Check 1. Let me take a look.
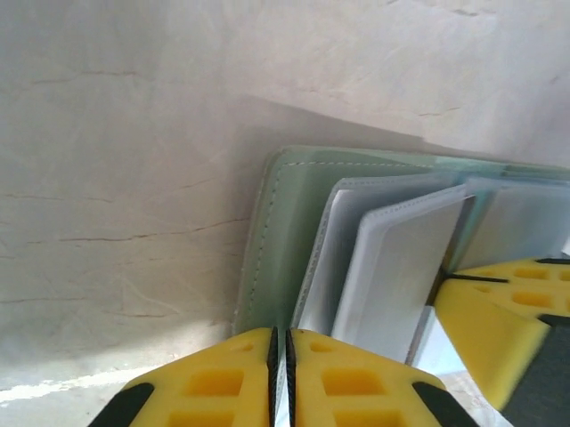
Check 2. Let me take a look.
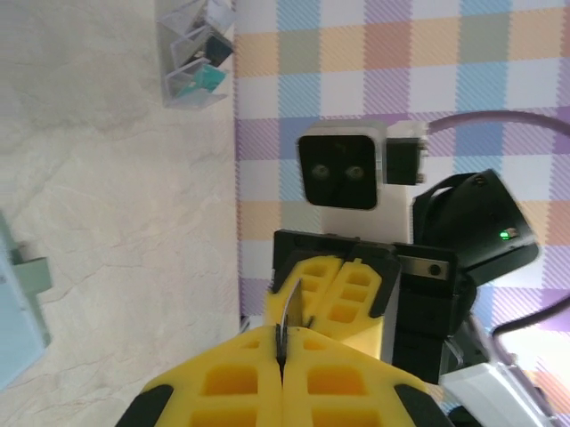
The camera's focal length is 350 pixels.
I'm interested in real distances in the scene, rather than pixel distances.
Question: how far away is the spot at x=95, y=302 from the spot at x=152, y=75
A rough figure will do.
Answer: 10 inches

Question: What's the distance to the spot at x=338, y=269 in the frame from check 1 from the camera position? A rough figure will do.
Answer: 4 inches

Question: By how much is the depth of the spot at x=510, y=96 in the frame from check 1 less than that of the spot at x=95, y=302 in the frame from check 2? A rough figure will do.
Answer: 7 inches

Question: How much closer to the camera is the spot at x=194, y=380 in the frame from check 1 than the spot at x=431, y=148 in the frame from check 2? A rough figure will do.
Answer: 24 inches

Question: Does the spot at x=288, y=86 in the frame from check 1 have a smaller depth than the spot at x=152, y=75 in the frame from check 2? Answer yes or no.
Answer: yes

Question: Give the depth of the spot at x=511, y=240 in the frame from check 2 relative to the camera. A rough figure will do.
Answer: 9 inches

